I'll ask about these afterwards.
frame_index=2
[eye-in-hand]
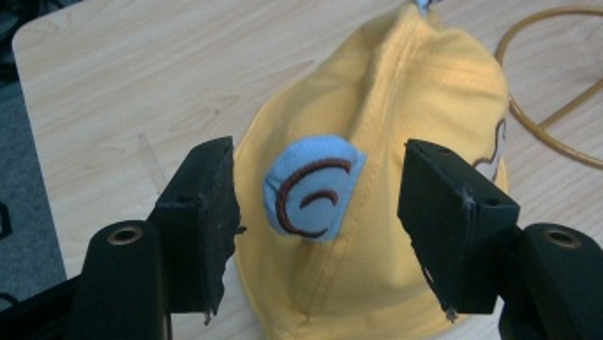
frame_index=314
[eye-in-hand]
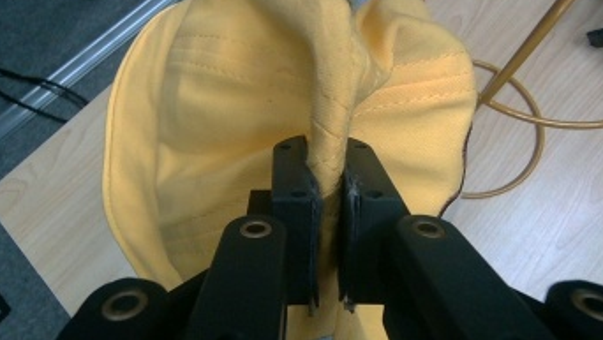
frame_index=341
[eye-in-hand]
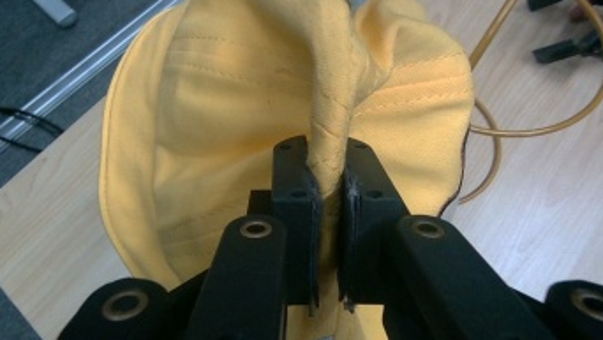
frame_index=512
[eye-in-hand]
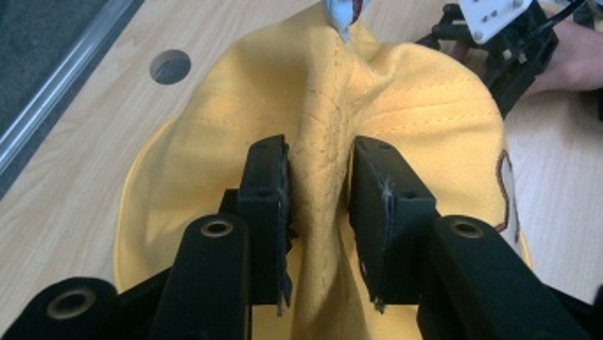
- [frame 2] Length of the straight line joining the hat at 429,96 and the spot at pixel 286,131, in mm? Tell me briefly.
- Around 73 mm, point to point.
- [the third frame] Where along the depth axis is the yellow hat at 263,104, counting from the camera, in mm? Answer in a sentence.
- The camera is 140 mm from the yellow hat at 263,104.
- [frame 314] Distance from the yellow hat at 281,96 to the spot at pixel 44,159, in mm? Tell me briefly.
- Estimated: 404 mm.
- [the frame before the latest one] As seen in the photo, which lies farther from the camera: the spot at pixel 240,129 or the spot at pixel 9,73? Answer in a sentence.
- The spot at pixel 9,73 is deeper.
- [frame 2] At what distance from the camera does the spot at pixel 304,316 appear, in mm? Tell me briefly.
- 200 mm from the camera.
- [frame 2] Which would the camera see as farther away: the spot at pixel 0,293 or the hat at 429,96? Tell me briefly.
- Looks like the spot at pixel 0,293.
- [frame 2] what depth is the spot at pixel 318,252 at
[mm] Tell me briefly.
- Maybe 165 mm.
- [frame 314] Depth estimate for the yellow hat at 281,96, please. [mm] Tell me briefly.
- Maybe 137 mm.
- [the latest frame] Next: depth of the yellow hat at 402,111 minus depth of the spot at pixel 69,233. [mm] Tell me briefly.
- Just about -240 mm.
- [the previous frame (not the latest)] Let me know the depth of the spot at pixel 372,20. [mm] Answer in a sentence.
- The spot at pixel 372,20 sits about 141 mm away.
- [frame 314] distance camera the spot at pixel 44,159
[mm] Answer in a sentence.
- The camera is 422 mm from the spot at pixel 44,159.
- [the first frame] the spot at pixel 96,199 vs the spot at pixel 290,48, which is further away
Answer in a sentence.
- The spot at pixel 290,48 sits farther back.
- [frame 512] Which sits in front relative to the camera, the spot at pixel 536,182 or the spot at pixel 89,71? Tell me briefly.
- The spot at pixel 536,182, I think.
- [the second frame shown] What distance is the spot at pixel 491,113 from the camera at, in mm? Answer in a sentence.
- Its depth is about 414 mm.
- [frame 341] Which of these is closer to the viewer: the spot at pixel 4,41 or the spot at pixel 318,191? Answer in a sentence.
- The spot at pixel 318,191 is the nearer one.
